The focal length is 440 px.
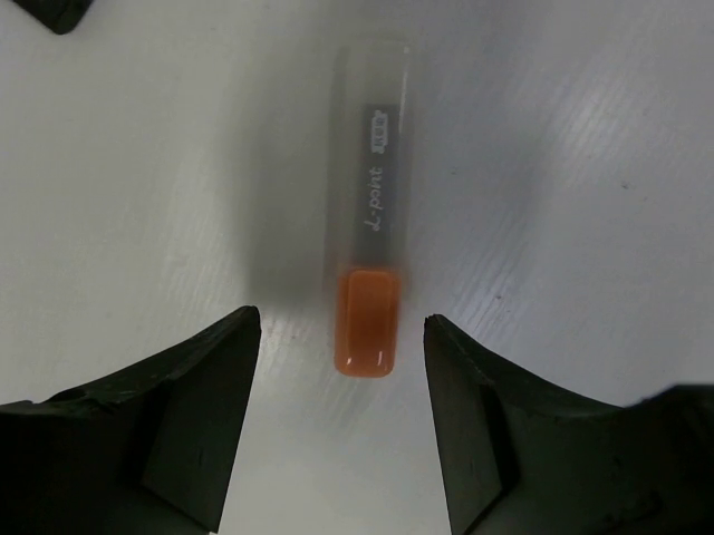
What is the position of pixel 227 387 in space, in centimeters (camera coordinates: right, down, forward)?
(-3.4, 3.0, 11.5)

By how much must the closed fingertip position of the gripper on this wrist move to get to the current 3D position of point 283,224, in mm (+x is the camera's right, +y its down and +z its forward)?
(-21, -34, 12)

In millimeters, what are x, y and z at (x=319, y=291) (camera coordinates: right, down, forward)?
(-14, 8, 170)

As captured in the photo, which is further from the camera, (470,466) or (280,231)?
(280,231)

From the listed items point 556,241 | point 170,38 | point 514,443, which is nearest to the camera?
point 514,443

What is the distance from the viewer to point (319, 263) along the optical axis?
6.55 inches

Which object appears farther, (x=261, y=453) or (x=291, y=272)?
(x=261, y=453)

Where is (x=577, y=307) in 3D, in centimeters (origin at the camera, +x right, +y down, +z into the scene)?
(8.7, 1.4, 17.2)

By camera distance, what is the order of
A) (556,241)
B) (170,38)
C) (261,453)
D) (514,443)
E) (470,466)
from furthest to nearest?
(261,453), (556,241), (170,38), (470,466), (514,443)

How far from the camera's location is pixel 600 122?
0.151m

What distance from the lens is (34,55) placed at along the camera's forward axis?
0.144m

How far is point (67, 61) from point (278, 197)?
82 mm

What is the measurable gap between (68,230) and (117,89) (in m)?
0.056

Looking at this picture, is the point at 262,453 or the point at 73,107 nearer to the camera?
the point at 73,107

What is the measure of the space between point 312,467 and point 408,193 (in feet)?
0.420

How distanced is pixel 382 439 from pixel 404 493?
1.25 inches

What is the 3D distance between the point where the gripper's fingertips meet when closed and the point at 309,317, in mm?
27

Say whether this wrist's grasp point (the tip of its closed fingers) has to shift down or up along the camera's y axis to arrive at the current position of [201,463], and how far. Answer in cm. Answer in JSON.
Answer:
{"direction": "down", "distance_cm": 2.6}

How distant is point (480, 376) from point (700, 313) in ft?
0.462

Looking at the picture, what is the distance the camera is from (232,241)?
0.538 feet

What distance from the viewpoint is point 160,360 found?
0.318 ft

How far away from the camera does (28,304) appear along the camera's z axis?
0.564 ft

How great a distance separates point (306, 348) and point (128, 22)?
0.130 meters

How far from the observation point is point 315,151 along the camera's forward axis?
0.154m

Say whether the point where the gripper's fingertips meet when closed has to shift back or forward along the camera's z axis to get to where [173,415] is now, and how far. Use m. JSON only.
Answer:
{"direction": "back", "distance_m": 0.067}

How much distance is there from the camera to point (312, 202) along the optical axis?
0.159 m

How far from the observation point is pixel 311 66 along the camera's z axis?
5.72 inches
